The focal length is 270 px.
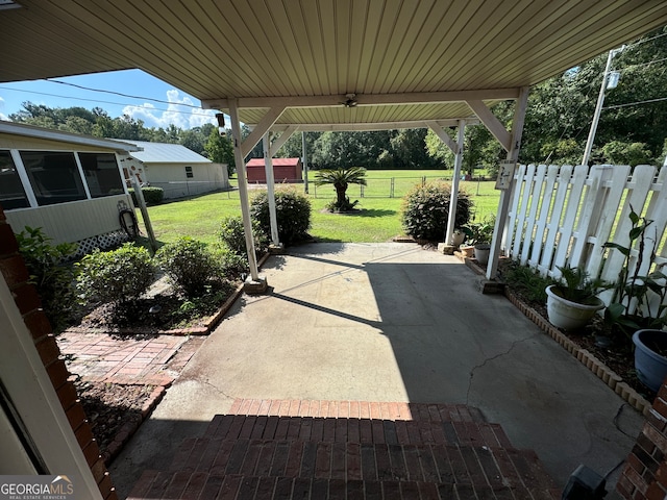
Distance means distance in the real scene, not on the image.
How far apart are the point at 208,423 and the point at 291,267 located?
355 centimetres

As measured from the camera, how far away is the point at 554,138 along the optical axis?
56.0ft

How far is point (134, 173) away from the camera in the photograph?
6.21 metres

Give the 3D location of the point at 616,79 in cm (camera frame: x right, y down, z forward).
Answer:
(1126, -678, 1091)

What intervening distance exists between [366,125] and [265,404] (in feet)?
19.5

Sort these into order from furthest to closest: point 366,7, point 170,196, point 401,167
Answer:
1. point 401,167
2. point 170,196
3. point 366,7

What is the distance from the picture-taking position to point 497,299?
4.11 m

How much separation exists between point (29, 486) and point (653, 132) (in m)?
25.3

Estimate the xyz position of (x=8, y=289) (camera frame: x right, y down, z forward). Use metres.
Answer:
(-0.89, 0.11, 0.75)

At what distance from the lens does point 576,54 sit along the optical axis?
2.60 meters

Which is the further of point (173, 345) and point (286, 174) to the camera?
point (286, 174)

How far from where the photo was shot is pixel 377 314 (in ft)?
12.4

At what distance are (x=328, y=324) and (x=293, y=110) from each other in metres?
3.85

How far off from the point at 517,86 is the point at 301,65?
2.86 meters

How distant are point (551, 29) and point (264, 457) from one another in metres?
3.60

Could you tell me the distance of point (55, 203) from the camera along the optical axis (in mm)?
6590

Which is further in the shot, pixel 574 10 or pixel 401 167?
pixel 401 167

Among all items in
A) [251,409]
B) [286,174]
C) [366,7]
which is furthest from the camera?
[286,174]

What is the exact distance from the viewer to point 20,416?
768 millimetres

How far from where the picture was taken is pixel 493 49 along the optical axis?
247 centimetres

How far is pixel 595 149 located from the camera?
52.4 feet

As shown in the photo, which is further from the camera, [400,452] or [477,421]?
[477,421]

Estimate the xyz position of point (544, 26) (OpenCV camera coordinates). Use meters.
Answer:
(1.61, -1.70, 2.09)
